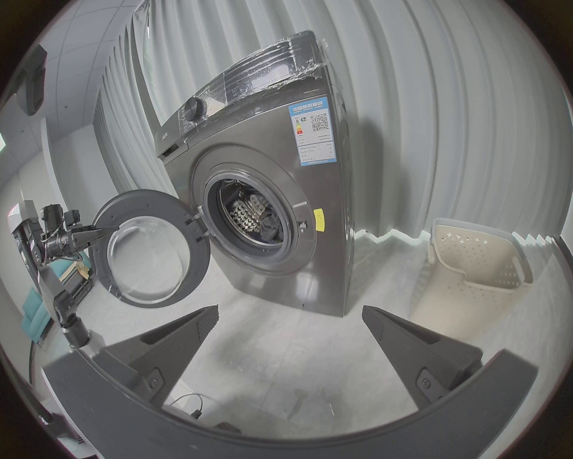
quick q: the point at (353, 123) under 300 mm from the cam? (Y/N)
N

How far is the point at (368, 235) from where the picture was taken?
962 mm

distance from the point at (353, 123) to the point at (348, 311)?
862 mm

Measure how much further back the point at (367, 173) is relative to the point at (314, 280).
267 mm

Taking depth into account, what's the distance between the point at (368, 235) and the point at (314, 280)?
681 mm

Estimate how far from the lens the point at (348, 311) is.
590 mm

